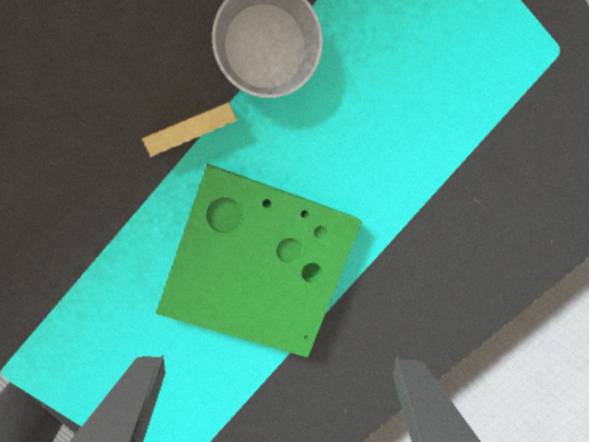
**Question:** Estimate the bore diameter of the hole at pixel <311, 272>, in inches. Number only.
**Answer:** 1

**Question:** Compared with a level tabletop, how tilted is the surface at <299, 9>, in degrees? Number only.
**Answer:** 76

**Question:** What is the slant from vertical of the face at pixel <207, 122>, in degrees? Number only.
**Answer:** 90

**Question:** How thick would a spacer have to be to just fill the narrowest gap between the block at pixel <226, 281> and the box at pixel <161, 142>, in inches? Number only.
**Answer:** 1

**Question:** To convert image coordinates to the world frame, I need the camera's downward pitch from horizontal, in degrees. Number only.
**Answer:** 76

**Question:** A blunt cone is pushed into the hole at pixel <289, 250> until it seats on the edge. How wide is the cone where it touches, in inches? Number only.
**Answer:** 1

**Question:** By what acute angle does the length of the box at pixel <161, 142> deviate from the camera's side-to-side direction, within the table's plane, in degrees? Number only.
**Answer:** 22

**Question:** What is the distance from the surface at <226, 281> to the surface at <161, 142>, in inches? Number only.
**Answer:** 6

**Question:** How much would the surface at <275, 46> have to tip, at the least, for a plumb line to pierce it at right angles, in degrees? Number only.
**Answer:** 0

